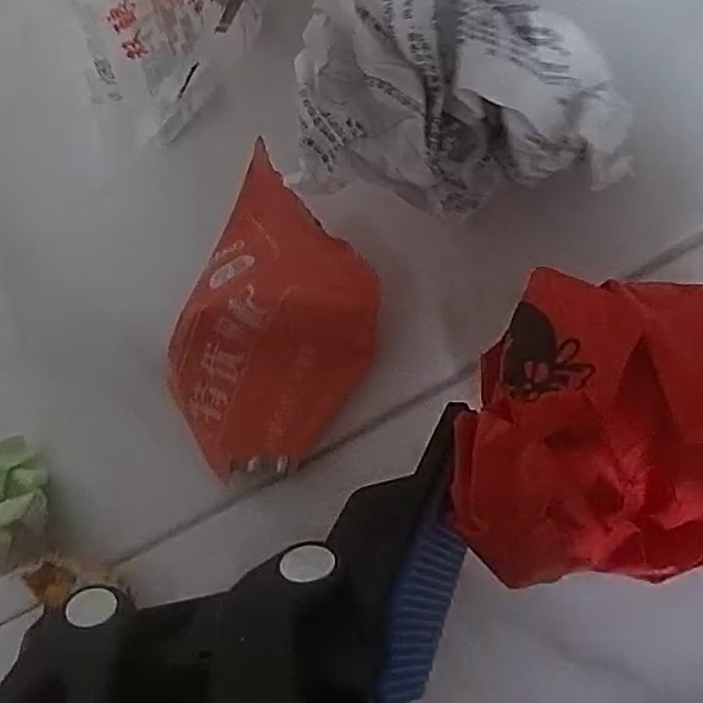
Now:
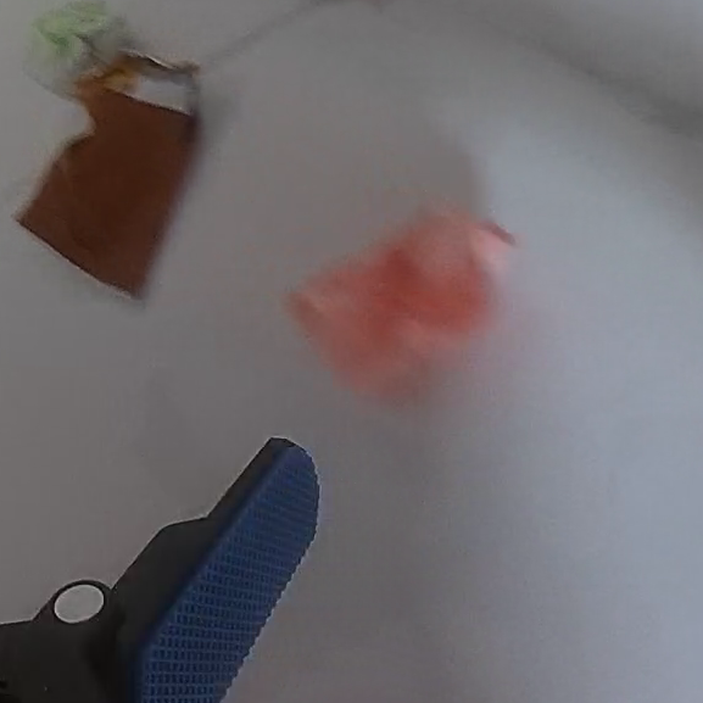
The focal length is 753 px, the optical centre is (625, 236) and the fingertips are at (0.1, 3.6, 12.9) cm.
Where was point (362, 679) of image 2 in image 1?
out of view
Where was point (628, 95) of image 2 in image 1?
[616, 684]
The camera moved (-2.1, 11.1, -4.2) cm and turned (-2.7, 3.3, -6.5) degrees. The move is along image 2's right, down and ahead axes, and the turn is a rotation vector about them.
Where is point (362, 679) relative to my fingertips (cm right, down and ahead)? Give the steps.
Same point in image 1: out of view, so can't triangulate
Estimated depth ≈ 13.8 cm
Right of the camera ≈ -5.8 cm
Down from the camera ≈ 9.8 cm
Offset = (right, down, depth) − fingertips = (-5.8, 9.8, 13.8) − (0.1, 3.6, 12.9) = (-5.9, 6.2, 0.9) cm
Is that point where the fingertips would close? no
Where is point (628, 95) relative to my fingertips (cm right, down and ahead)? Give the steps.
Same point in image 1: (616, 684)
Lens distortion: too large to triangulate
Estimated depth ≈ 17.3 cm
Right of the camera = (x − centre x) × depth / focal length = (628 − 625) × 17.3 / 753 = 0.1 cm
Down from the camera = (y − centre y) × depth / focal length = (95 − 236) × 17.3 / 753 = -3.2 cm
Offset = (right, down, depth) − fingertips = (0.1, -3.2, 17.3) − (0.1, 3.6, 12.9) = (0.0, -6.8, 4.4) cm
Is that point where the fingertips would close? no
